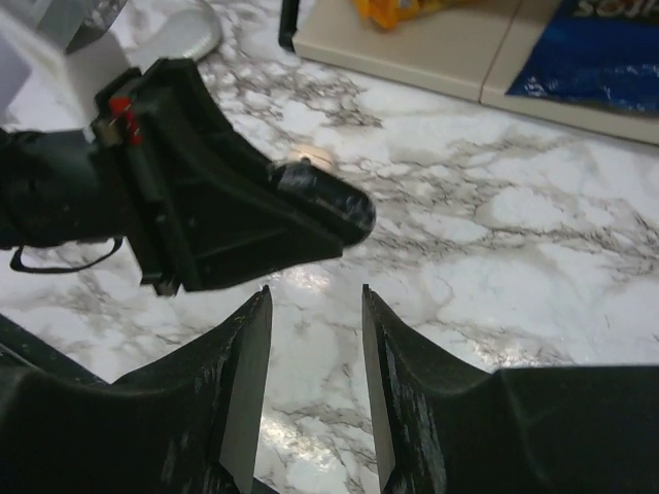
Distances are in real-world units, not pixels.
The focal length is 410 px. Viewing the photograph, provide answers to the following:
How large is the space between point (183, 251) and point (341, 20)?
0.399 meters

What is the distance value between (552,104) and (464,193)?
0.118 metres

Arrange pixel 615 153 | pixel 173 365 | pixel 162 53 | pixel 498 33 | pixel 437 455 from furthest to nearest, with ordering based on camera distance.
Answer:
pixel 162 53 > pixel 498 33 > pixel 615 153 > pixel 173 365 > pixel 437 455

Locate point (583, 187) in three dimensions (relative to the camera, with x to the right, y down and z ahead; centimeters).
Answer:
(24.2, -5.9, 38.5)

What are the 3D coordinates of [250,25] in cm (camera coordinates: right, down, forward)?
(-11.0, -30.4, 54.3)

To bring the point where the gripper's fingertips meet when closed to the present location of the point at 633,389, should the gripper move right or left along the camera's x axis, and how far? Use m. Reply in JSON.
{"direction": "right", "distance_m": 0.031}

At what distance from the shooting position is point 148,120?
16.1 centimetres

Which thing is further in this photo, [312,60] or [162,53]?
[162,53]

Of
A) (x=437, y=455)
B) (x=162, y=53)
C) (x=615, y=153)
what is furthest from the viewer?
(x=162, y=53)

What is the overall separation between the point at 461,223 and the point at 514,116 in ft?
0.436

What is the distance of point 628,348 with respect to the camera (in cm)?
33.7

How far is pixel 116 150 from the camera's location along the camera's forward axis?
0.164 metres

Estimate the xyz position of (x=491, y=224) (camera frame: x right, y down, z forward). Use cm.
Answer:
(15.5, -2.4, 39.3)

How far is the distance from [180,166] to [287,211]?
0.176ft

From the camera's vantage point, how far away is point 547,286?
1.198 feet

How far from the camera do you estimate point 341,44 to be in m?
0.464

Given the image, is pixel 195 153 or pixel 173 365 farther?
pixel 195 153

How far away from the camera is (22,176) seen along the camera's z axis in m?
0.178

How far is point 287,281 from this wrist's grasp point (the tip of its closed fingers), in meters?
0.274

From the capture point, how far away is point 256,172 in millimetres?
214

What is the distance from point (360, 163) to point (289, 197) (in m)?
0.251

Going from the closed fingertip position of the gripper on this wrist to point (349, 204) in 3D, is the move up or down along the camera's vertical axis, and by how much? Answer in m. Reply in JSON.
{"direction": "up", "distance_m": 0.044}

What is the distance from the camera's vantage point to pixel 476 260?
1.266 feet

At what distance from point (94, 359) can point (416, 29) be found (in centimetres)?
51.1

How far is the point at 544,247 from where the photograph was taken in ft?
1.235

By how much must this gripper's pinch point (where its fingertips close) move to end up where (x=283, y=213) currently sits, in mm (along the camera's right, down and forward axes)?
(-18, -37, 49)

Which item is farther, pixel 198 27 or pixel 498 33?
pixel 198 27
